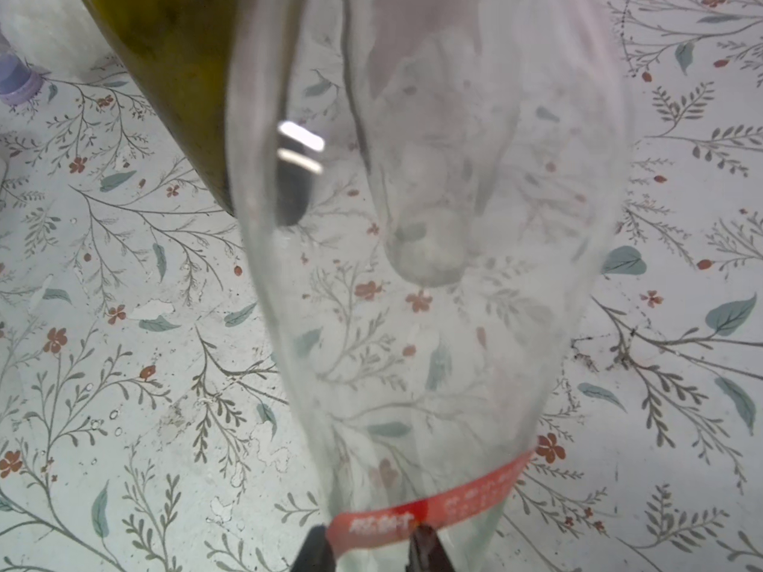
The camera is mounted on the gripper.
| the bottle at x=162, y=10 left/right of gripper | left |
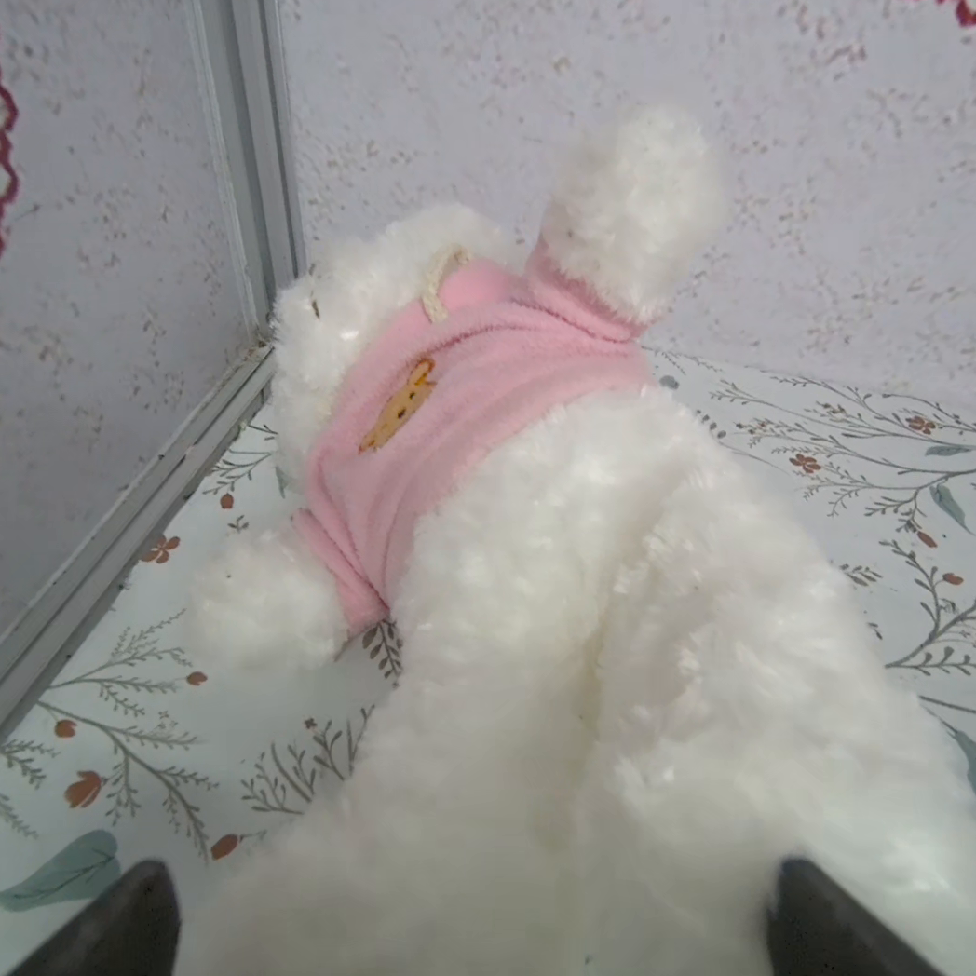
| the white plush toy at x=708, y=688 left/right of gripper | right |
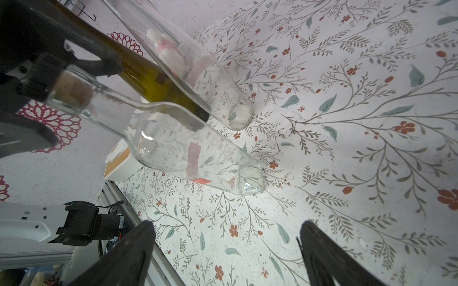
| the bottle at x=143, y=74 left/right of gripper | left |
